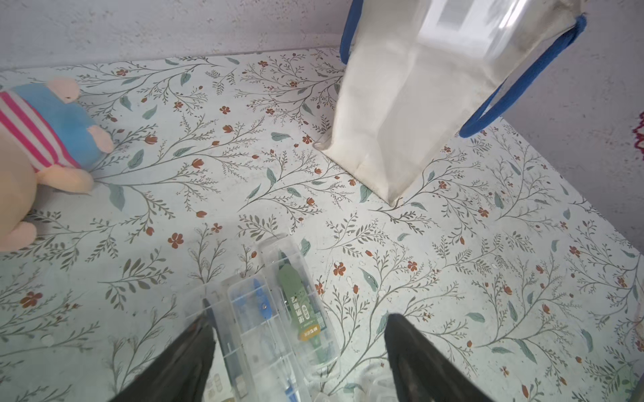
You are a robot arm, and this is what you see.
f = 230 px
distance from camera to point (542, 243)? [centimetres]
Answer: 36
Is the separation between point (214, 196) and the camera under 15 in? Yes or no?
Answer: yes
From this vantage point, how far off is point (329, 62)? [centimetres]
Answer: 48
